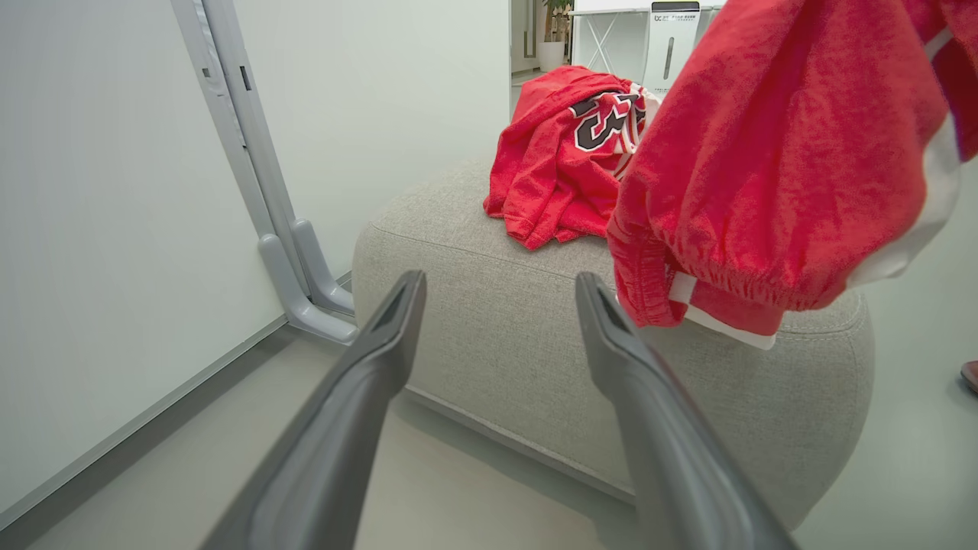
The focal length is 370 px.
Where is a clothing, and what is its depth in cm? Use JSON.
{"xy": [568, 142], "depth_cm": 36.0}
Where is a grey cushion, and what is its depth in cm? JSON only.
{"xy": [500, 369], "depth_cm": 38.2}
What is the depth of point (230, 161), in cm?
56.0
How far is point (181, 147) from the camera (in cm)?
49.6
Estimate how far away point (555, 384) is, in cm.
35.1
